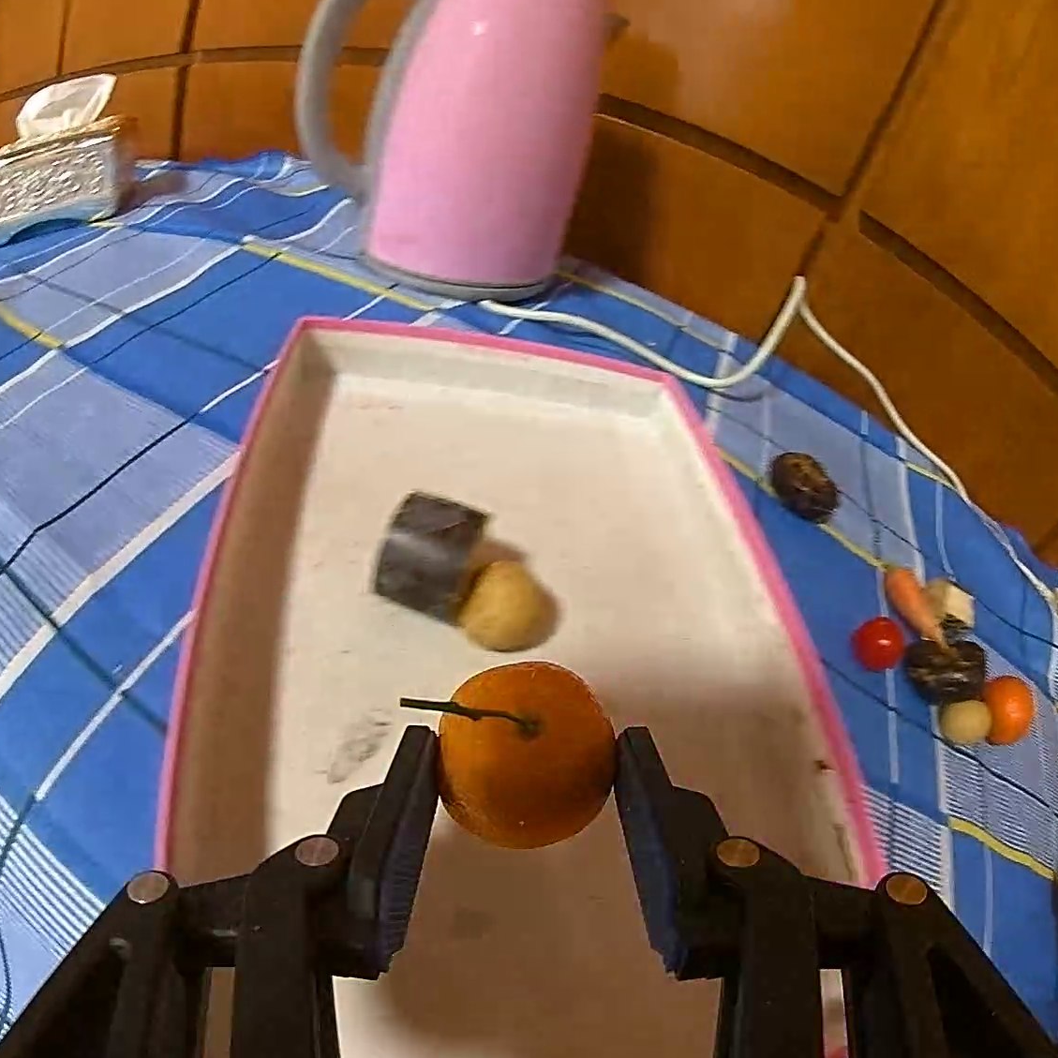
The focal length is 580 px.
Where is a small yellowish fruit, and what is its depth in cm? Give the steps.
Pixel: (503, 604)
Endpoints: (492, 651), (531, 571)
Size in pixels = √((531 - 492)² + (651 - 571)²) = 89 px
Actual size ≈ 2.7 cm
Depth = focal length × actual size / size in pixels = 580 × 2.7 / 89 = 17.6 cm
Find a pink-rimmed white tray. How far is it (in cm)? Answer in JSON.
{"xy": [654, 530], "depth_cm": 24.2}
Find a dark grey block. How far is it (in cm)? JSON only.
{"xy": [428, 556], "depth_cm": 16.1}
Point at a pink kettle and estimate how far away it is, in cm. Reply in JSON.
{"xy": [478, 120], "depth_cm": 24.4}
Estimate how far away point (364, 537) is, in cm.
19.7
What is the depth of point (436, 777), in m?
0.109
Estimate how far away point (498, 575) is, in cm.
17.0
